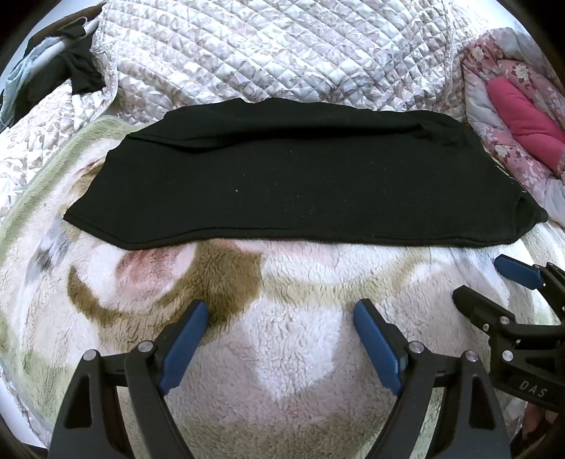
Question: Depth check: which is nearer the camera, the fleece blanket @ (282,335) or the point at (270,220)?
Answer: The fleece blanket @ (282,335)

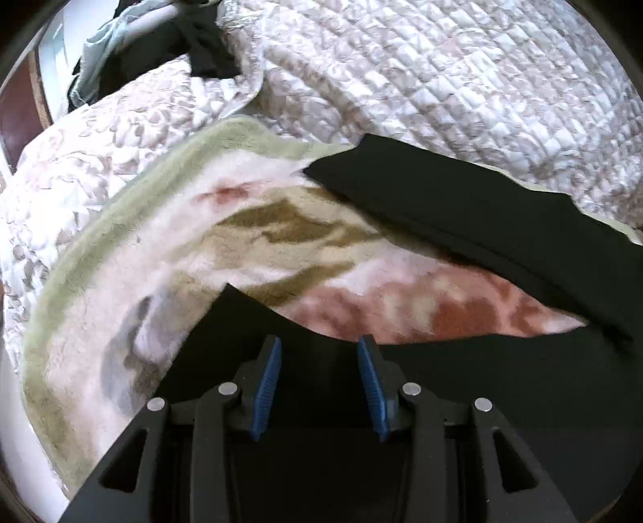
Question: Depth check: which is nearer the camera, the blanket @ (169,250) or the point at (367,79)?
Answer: The blanket @ (169,250)

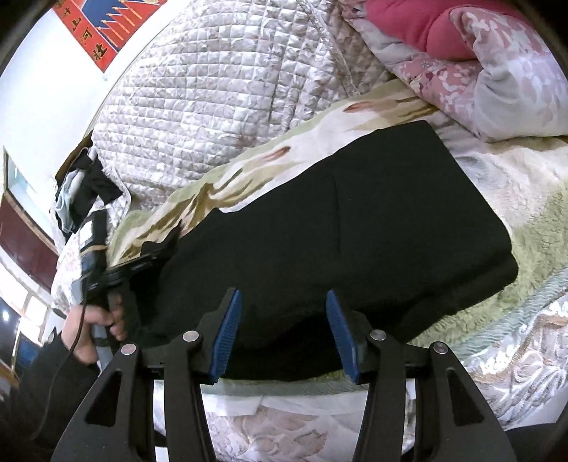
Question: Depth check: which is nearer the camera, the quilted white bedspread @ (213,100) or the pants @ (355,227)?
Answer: The pants

